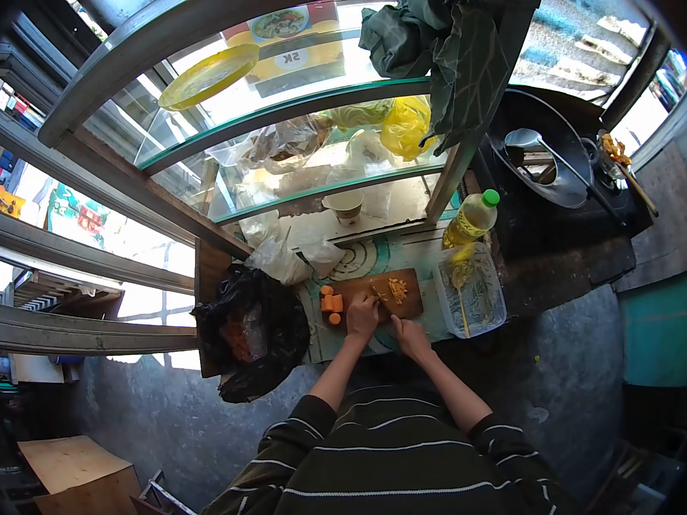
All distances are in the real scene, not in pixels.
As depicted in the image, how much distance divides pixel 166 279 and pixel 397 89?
0.525 meters

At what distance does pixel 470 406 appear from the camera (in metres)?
0.337

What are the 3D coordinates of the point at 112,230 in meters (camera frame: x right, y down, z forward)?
(-2.018, -0.260, 1.649)

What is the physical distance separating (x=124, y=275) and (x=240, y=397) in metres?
0.335

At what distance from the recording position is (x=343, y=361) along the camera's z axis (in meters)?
0.449

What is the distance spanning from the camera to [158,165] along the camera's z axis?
0.858 ft

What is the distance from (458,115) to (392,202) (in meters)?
0.438

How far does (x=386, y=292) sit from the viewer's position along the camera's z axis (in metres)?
0.600

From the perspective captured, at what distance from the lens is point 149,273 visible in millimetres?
401

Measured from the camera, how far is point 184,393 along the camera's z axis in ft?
4.289

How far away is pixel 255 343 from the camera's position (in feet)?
1.593

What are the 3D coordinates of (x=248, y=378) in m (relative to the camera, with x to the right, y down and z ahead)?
(-0.178, 0.227, 0.438)

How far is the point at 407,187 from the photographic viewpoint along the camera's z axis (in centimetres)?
64.4

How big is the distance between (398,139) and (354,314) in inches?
13.65

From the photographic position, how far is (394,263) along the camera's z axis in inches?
24.84

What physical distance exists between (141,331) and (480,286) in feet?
2.412

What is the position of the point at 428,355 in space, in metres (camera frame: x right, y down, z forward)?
(0.168, 0.191, 0.476)
